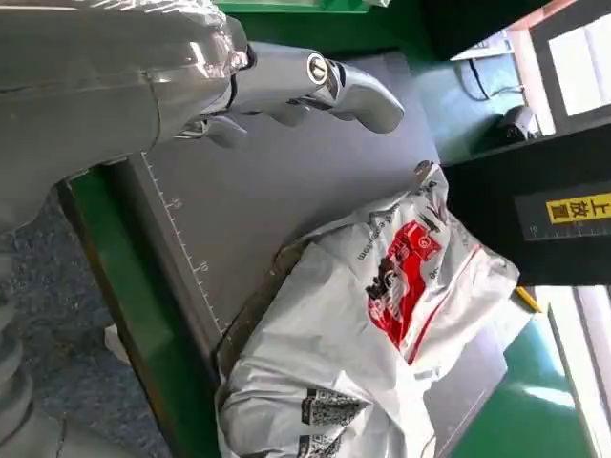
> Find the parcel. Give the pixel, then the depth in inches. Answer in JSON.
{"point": [366, 323], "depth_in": 10.5}
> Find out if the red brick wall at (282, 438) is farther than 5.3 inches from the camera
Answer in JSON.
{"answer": null}
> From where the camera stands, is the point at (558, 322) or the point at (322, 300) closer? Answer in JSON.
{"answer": "point at (322, 300)"}
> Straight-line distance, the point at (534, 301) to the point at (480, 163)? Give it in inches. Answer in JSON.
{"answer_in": 13.0}
